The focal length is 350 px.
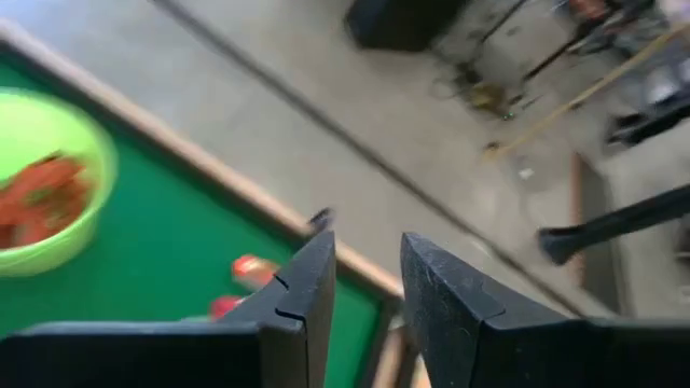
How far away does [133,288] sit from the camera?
374mm

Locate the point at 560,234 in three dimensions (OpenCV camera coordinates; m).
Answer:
(1.391, 0.277, 2.223)

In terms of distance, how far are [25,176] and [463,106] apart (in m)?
2.628

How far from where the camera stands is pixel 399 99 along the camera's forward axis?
2247 mm

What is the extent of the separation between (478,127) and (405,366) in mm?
2369

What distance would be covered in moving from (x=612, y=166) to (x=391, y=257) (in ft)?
9.777

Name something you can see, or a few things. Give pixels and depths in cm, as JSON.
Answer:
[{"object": "lime green basket", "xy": [43, 188], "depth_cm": 33.4}]

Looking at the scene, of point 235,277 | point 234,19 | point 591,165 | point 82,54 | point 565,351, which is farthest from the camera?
point 591,165

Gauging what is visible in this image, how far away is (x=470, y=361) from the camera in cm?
6.3

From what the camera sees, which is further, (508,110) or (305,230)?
(508,110)

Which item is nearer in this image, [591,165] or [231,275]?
[231,275]

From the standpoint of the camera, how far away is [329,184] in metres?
1.653

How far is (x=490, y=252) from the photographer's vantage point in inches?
78.57

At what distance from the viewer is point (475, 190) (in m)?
2.202

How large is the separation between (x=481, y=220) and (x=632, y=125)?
2.610 metres

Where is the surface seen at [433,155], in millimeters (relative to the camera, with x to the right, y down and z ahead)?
(564, -216, 2156)

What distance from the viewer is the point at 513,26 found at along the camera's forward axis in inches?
123.05

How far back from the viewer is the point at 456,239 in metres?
1.908
